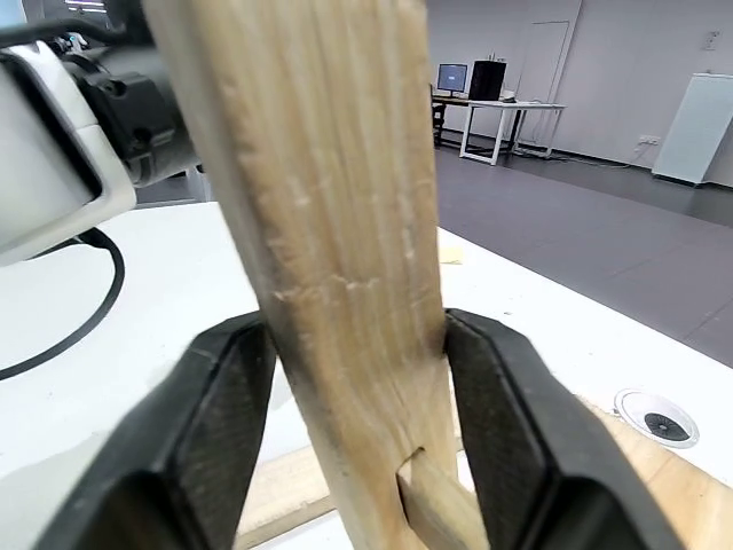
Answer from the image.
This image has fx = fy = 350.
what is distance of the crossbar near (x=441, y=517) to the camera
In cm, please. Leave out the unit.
8.8
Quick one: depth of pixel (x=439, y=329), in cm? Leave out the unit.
8.8
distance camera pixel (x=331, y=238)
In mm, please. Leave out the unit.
68
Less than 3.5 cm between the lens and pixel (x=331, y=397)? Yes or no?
no
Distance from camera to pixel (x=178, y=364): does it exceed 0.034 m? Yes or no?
yes
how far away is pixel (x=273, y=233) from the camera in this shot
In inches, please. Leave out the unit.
2.5
